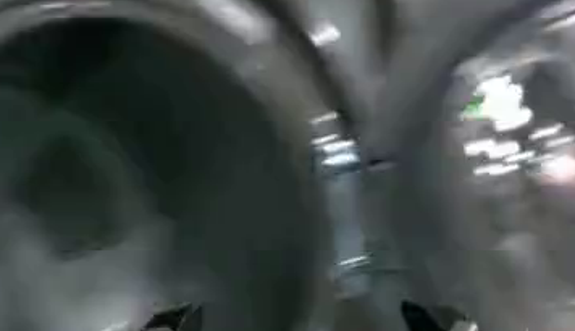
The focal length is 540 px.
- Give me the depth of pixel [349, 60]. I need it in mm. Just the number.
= 642
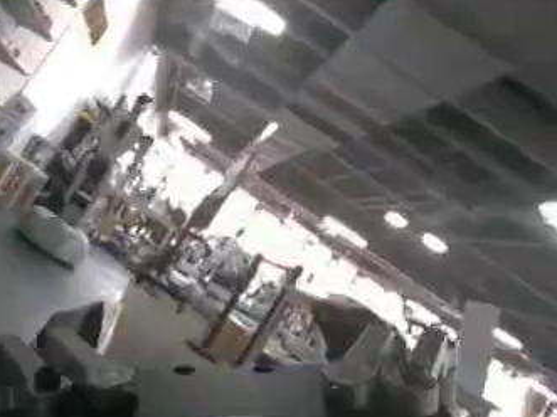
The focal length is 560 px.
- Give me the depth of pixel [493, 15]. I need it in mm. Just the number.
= 4131
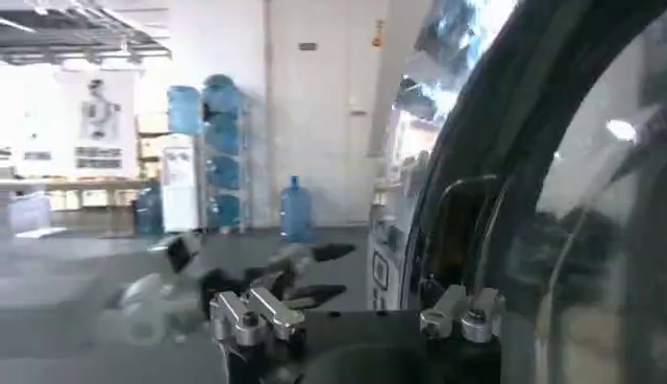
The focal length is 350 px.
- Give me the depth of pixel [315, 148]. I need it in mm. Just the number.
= 2451
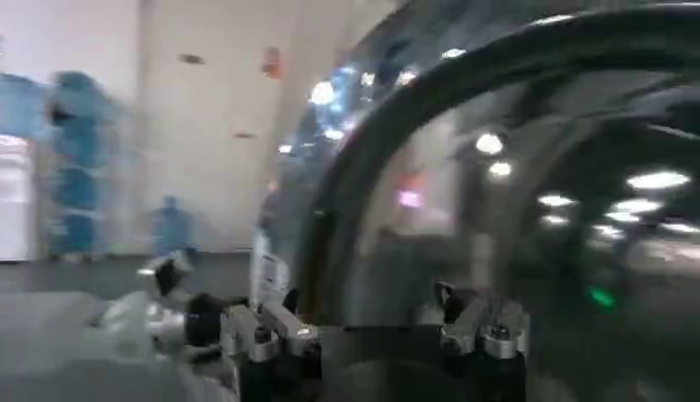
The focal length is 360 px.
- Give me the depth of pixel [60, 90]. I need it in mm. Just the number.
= 2031
